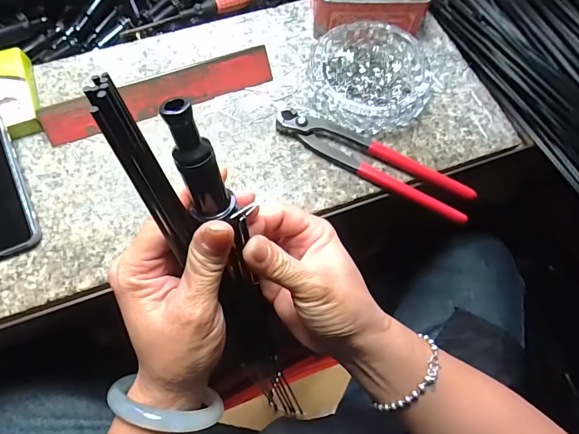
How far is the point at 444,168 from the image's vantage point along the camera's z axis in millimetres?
385

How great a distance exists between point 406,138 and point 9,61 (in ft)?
1.342

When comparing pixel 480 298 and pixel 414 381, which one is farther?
pixel 480 298

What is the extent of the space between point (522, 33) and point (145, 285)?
1.534 feet

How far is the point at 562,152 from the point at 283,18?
0.328 meters

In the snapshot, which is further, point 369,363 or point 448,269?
point 448,269

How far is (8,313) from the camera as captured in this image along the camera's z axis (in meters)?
0.301

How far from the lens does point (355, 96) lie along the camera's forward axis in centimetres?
40.0

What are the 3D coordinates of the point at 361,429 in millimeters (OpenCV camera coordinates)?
(73, 219, 398)

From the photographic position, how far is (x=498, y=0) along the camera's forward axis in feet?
1.458

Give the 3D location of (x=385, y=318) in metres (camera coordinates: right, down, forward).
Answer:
(0.063, 0.068, 0.259)

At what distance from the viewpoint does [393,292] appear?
55.2cm

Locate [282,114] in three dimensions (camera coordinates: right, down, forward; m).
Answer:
(-0.007, -0.102, 0.380)

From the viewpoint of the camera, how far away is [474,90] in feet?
1.395

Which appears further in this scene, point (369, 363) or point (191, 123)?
point (369, 363)

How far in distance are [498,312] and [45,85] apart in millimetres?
565

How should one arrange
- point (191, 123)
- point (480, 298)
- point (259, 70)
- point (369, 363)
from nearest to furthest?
point (191, 123) < point (369, 363) < point (259, 70) < point (480, 298)

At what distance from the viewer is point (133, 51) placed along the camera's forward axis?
1.357 ft

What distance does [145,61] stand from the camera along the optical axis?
0.409 meters

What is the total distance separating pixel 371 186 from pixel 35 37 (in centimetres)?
40.7

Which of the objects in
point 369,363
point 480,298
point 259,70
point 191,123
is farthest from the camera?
point 480,298

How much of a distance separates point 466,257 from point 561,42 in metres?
0.256

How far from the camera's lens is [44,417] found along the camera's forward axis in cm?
38.4
